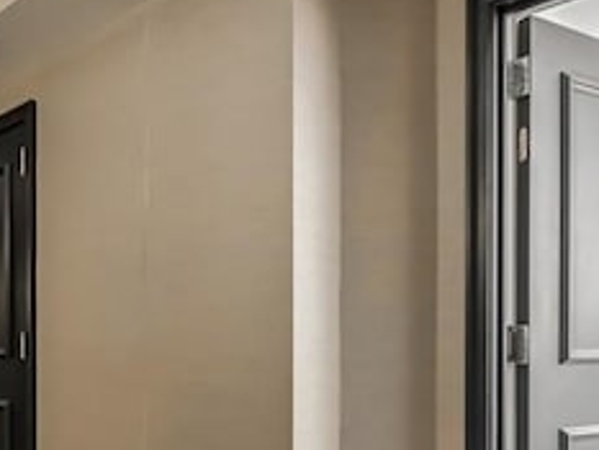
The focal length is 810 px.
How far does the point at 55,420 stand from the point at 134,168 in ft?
3.83

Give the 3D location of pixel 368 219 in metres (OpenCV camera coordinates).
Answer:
(0.21, 0.00, 2.67)

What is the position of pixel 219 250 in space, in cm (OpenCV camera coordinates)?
(-27, 9, 266)

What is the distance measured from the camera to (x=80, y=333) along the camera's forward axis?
3225 mm

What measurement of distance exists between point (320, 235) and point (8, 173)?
1.90 meters

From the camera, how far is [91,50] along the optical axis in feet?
11.0

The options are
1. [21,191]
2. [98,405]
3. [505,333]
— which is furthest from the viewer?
[21,191]

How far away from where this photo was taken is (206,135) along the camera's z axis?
2772mm

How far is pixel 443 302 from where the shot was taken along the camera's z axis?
2.61 meters

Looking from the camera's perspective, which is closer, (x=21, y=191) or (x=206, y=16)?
(x=206, y=16)

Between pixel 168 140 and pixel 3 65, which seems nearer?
pixel 168 140

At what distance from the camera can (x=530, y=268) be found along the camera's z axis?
2636 mm

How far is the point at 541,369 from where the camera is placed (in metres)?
2.62

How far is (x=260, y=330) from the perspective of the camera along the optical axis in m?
2.50

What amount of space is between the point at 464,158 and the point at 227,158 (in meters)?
0.74

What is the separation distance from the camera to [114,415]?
301cm

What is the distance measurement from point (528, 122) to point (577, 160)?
0.29 metres

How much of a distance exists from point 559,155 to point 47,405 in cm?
225

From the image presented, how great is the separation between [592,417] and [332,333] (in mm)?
951

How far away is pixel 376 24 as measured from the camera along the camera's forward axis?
2.78 metres

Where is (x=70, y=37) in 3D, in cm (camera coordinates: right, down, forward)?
(-96, -77, 341)

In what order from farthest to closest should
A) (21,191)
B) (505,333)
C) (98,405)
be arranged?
(21,191) > (98,405) > (505,333)
